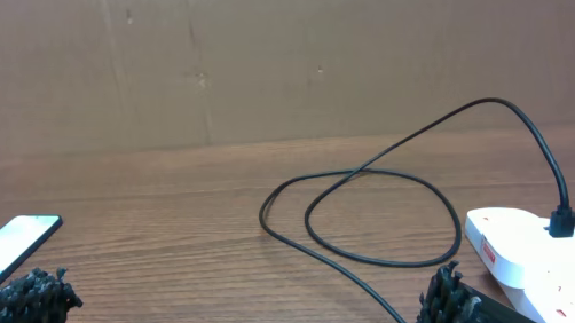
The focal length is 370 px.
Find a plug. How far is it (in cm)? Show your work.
Location: (564, 214)
Edges: (560, 237), (565, 208)
Span in the image = sqrt((565 - 560)^2 + (237 - 208)^2) = 29 px
True span: about 2.2 cm
Depth = focal length * true span / span in the image = 370 * 2.2 / 29 = 28.1 cm
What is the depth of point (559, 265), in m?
0.261
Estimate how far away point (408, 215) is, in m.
0.409
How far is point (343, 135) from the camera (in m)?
0.623
